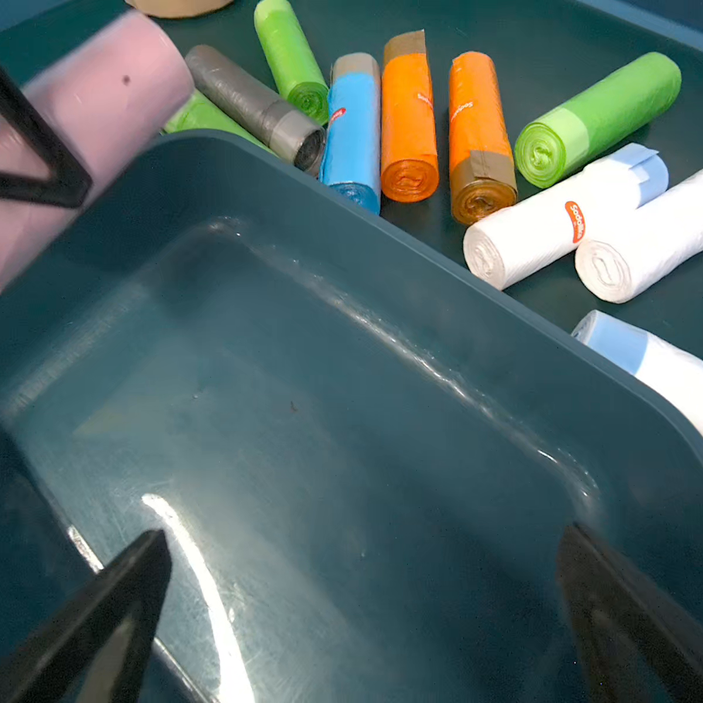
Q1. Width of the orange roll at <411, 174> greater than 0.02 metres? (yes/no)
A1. yes

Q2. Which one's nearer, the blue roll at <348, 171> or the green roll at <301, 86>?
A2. the blue roll

